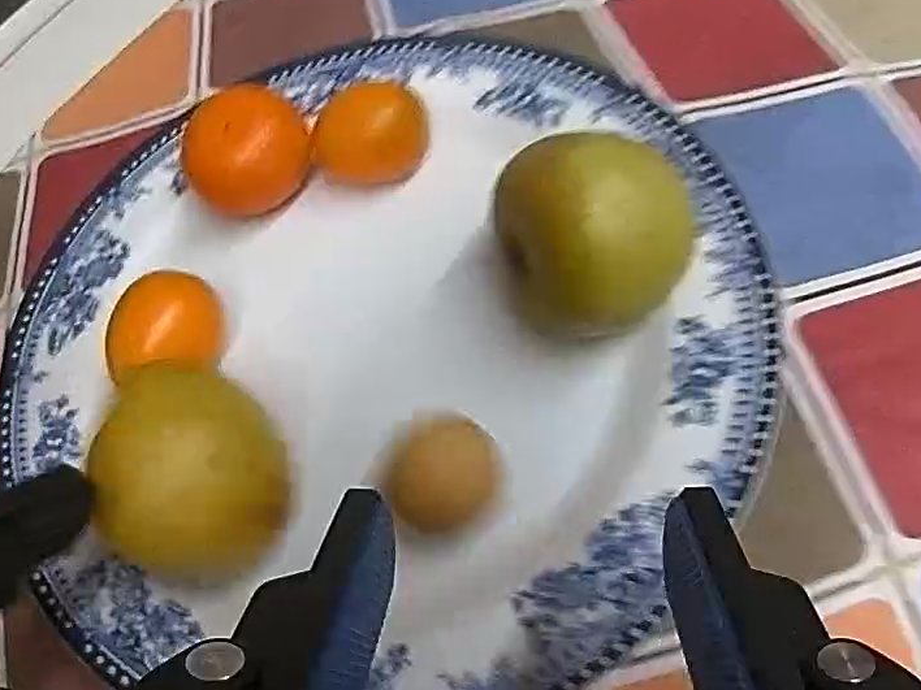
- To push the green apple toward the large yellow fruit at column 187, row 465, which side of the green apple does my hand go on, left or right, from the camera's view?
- right
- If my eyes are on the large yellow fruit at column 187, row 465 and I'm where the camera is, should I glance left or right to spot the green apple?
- right
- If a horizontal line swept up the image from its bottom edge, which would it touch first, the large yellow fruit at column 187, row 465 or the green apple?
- the large yellow fruit
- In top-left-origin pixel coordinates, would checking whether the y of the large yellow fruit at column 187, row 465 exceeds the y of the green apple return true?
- yes
